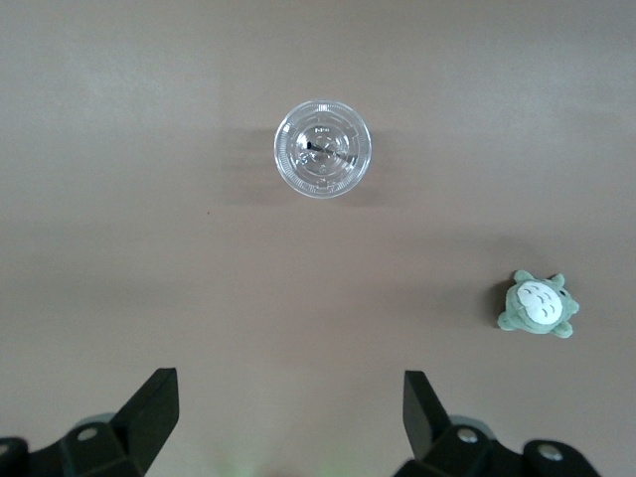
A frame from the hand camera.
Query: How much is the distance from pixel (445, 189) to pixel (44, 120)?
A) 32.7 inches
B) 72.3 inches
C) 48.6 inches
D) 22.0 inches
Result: D
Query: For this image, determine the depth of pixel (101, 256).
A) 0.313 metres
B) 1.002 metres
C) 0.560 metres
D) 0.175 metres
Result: C
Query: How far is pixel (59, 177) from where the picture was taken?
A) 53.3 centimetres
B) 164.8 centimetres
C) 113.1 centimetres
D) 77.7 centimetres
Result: A
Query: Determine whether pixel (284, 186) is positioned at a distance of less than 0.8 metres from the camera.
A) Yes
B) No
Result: A
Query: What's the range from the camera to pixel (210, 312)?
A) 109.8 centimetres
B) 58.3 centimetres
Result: B
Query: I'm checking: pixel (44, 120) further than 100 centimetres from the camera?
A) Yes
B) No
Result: B
